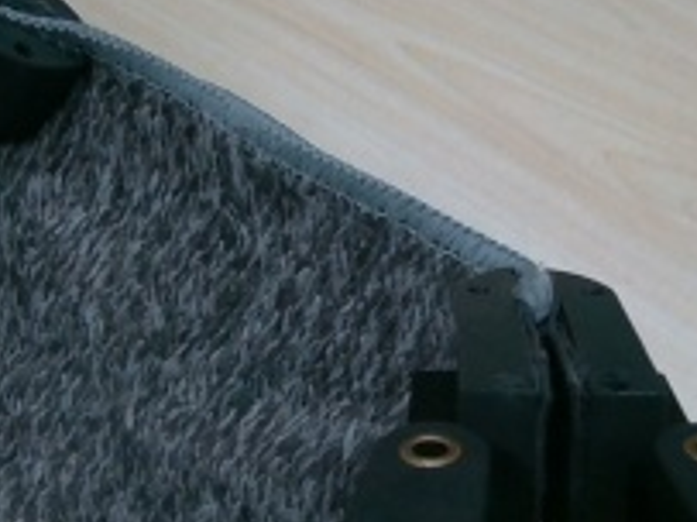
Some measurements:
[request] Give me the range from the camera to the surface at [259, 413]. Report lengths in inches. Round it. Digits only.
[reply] 6
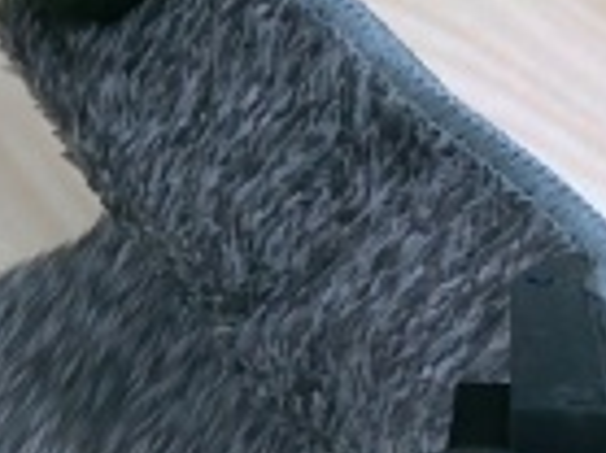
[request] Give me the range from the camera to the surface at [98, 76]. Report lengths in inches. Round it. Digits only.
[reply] 6
